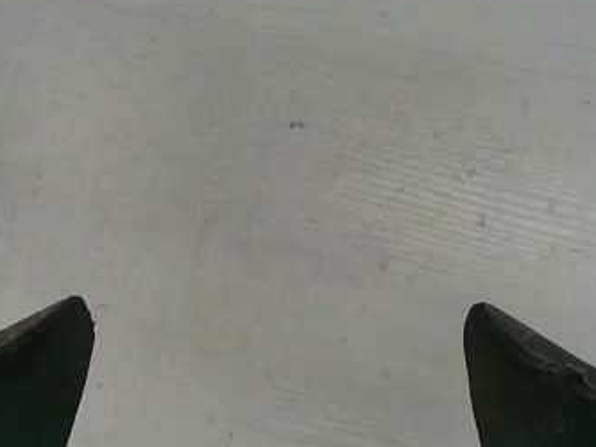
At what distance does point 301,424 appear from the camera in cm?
32.1

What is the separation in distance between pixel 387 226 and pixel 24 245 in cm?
18.5

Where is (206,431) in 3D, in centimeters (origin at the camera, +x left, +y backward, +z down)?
(4.3, -33.0, 9.9)

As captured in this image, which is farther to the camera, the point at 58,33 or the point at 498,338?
the point at 58,33

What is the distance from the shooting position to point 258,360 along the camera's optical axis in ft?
1.07

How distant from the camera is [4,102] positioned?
0.37m

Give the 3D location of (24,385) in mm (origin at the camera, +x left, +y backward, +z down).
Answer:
(45, -115, 27)

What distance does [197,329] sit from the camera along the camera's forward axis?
0.34 m

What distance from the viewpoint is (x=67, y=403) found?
0.14m

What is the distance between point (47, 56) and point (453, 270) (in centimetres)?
23.1

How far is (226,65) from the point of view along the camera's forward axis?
34.1cm

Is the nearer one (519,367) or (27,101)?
(519,367)

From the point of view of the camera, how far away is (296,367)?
323 mm

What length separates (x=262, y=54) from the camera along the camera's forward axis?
33.7 centimetres

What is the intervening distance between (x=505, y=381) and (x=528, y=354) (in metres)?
0.01

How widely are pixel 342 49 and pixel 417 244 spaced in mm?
97

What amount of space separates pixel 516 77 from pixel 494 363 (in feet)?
0.70

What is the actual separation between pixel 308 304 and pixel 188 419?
0.264 feet

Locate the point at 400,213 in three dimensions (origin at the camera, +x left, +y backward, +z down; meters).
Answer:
(-0.046, -0.318, -0.004)

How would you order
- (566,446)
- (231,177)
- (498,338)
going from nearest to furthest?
(566,446) → (498,338) → (231,177)

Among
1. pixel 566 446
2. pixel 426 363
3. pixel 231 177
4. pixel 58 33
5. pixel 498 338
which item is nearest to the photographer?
pixel 566 446

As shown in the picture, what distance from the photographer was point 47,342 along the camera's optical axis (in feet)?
0.41

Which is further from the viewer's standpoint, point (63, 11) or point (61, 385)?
point (63, 11)
